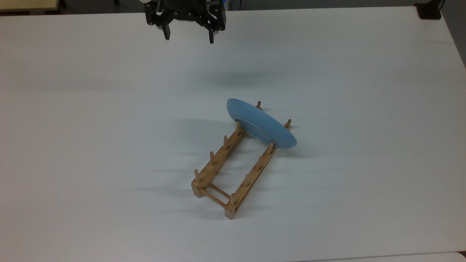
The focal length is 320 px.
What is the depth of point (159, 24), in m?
0.63
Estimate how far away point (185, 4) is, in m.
0.55
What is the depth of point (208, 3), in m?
0.58
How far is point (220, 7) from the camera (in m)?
0.58
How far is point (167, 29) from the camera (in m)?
0.66
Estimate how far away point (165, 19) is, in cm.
61.0
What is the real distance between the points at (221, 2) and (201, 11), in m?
0.04
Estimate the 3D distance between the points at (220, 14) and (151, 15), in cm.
13.3
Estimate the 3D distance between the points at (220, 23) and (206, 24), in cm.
2.7
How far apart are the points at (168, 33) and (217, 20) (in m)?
0.12
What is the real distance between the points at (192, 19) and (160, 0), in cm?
6.6
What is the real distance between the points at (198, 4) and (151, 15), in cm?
9.8
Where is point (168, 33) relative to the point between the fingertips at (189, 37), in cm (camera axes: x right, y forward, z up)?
-4.3, -0.8, 0.6
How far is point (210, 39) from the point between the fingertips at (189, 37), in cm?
4.8
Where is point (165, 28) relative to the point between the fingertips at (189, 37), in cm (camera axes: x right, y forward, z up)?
-4.4, -3.3, 0.8
